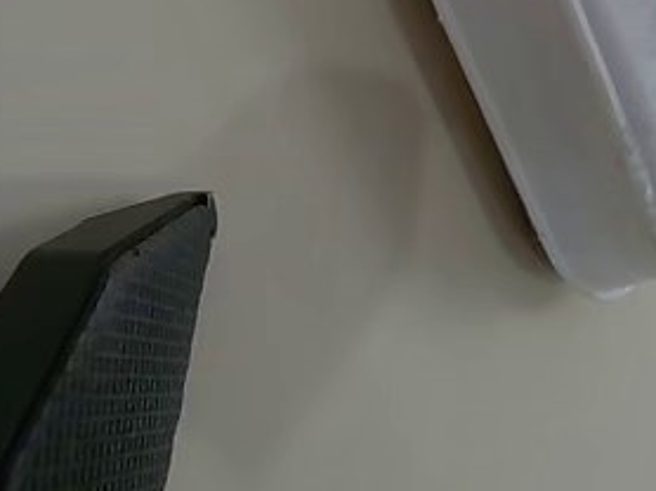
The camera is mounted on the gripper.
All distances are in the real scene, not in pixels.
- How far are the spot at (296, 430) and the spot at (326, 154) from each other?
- 36 mm
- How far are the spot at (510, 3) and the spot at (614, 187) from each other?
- 29 mm
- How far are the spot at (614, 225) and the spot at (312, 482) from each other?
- 53 mm
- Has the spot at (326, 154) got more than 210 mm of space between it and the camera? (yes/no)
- No
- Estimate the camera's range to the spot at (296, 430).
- 110 mm
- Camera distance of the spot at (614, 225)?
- 127 mm
